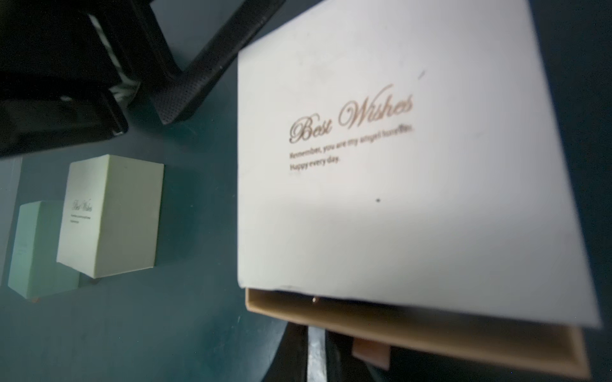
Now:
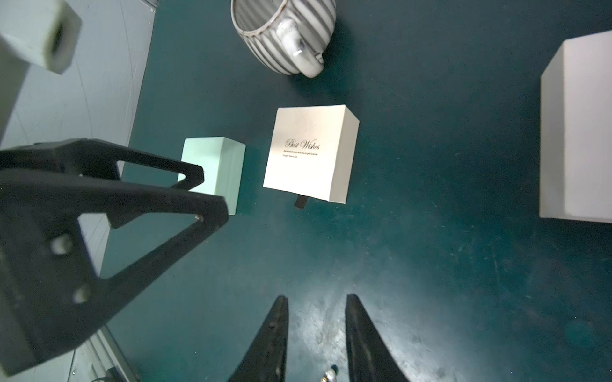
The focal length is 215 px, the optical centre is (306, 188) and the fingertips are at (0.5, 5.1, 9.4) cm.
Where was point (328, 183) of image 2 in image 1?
[93, 255]
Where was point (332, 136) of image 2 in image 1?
[99, 193]
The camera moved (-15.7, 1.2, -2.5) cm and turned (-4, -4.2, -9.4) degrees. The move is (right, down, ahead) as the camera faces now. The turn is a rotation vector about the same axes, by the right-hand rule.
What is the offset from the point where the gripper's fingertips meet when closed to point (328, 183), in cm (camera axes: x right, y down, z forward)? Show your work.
Same point in image 1: (93, 255)
Lens distortion: small
Without the rotation = (93, 255) rotated by (4, 4.2, 9.4) degrees = (118, 204)
Parallax in x = 118 - 328 = -210 px
Pixels from centre = 118 - 306 = -188 px
Depth = (focal length * move right - pixels from centre * move ahead) / parallax = (215 * (-15.7) - (-188) * (-2.5)) / (-210) = (-3375.5 - 470) / (-210) = -3845.5 / (-210) = 18.3 cm
Right of the camera = (x - centre x) * depth / focal length = (328 - 306) * 18.3 / 215 = 1.9 cm
Down from the camera = (y - centre y) * depth / focal length = (183 - 188) * 18.3 / 215 = -0.4 cm
Offset = (right, down, depth) - fingertips = (1.9, -0.4, 18.3) - (0.5, 5.1, 9.4) = (1.4, -5.5, 8.9) cm
Is that point where the fingertips would close? no
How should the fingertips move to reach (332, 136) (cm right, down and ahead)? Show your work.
Same point in image 1: (99, 193)
Lens distortion: small
Without the rotation = (99, 193) rotated by (4, 4.2, 9.4) degrees = (129, 147)
Parallax in x = 129 - 332 = -203 px
Pixels from centre = 129 - 306 = -177 px
Depth = (focal length * move right - pixels from centre * move ahead) / parallax = (215 * (-15.7) - (-177) * (-2.5)) / (-203) = (-3375.5 - 442.5) / (-203) = -3818 / (-203) = 18.8 cm
Right of the camera ≈ 2.3 cm
Down from the camera ≈ -4.3 cm
Offset = (right, down, depth) - fingertips = (2.3, -4.3, 18.8) - (0.5, 5.1, 9.4) = (1.8, -9.4, 9.4) cm
Is that point where the fingertips would close? no
